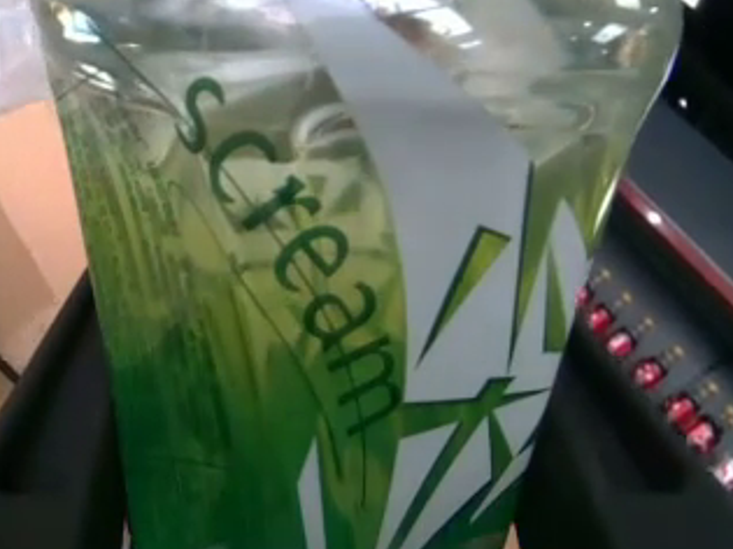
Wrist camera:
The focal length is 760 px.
distance from camera to pixel (161, 494)?
Answer:
around 8.3 cm
Pixel (161, 494) is how far from pixel (87, 422)?
Answer:
around 1.2 cm
From where this photo was taken, how far away is pixel (347, 478)?
Answer:
around 7.9 cm
Range to pixel (87, 422)?
Answer:
around 8.4 cm
What distance separates pixel (40, 203) from the camera?
Answer:
around 50.2 cm
Checking: how far is pixel (233, 84) from my camera right now?
Answer:
around 6.6 cm
Depth reading at pixel (310, 36)?
Answer:
around 6.5 cm
